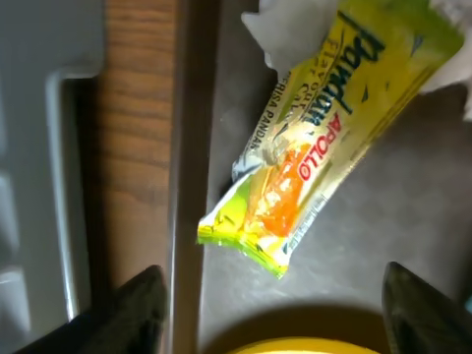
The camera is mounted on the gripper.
[request] How far do I shift left or right to line up with the snack wrapper @ [311, 147]?
[reply] Roughly 0.6 inches to the right.
[request] Left or right: where is the dark tray @ [419, 216] relative to the jaws?
[reply] I'm going with right.
[request] Quick sanity check: is the white napkin @ [280, 25] closer than 7.4 inches to the end effector tips?
[reply] yes
[request] Along the viewing direction, how far away is the snack wrapper @ [311, 147]?
[reply] I'd say 4.9 inches.
